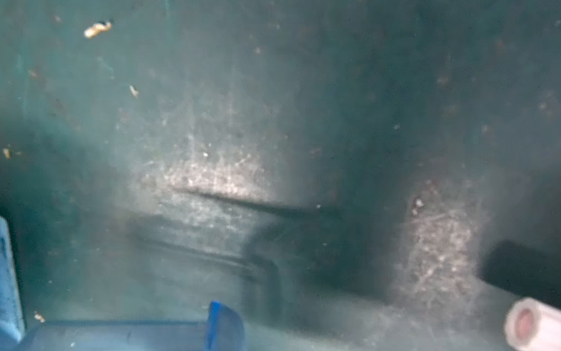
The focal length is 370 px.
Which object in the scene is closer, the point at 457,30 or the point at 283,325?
the point at 457,30

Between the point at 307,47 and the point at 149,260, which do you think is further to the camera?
the point at 149,260

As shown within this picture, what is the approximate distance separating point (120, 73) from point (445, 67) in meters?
0.079

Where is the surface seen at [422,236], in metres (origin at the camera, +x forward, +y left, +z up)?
(0.102, -0.036, -0.015)

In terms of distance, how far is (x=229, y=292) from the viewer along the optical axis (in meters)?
0.112

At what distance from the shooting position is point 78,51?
0.097 metres

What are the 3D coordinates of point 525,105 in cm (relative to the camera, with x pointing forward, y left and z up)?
(9.1, -5.3, 1.4)

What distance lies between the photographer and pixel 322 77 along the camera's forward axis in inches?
3.68

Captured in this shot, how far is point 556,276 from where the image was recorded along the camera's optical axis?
0.101 meters

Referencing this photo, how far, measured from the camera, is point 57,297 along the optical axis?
12.0 centimetres

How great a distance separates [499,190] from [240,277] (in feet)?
0.231

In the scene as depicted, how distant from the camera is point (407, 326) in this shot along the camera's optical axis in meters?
0.109

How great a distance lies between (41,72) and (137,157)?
34mm

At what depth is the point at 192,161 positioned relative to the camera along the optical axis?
0.102 m

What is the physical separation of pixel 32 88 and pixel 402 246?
0.362ft

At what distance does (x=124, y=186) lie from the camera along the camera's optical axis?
106 mm

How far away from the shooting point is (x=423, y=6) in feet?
0.287

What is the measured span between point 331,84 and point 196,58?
0.111 feet

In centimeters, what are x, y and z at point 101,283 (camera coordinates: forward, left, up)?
(11.6, 6.1, -3.4)

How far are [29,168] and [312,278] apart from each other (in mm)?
92
